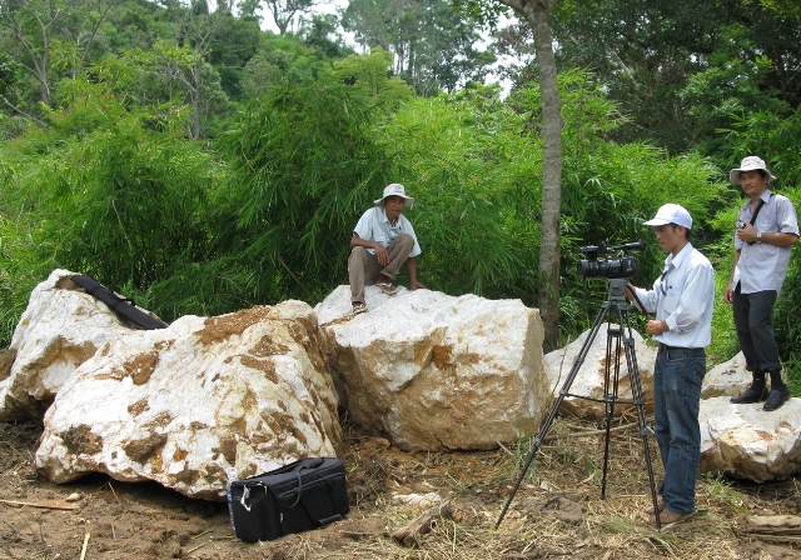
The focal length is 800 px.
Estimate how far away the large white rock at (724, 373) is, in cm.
484.8
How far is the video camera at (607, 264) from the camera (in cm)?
337.5
